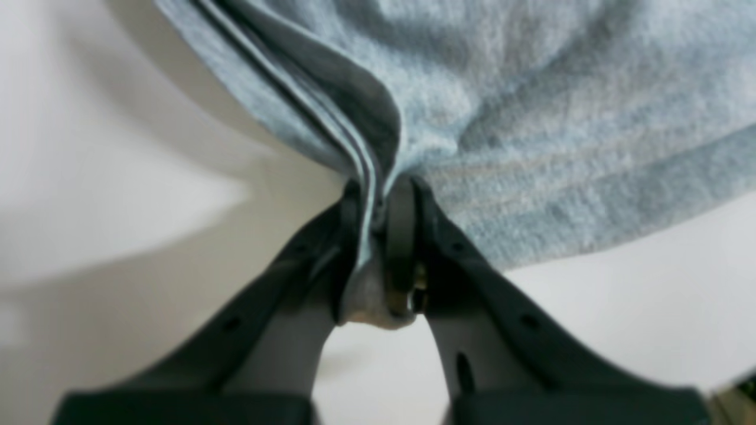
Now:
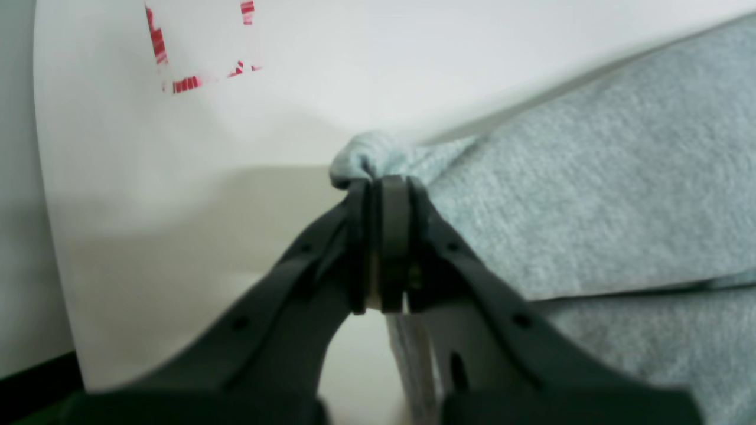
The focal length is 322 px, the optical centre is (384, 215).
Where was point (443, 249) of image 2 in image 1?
on the gripper
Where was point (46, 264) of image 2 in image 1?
out of view
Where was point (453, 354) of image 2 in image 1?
on the gripper
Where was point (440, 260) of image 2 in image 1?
on the gripper
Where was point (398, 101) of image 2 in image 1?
out of view
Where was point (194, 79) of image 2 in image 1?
out of view
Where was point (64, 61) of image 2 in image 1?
out of view
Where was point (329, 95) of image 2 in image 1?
out of view
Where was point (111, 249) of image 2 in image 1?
out of view
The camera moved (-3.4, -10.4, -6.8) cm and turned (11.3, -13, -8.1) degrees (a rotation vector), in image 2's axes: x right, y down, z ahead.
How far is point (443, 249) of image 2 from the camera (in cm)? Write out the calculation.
Same point in image 1: it moves with the camera, so can't triangulate
Estimated depth ~ 8.6 cm
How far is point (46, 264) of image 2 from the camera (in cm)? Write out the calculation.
Same point in image 1: out of view, so can't triangulate
Estimated depth ~ 28.2 cm
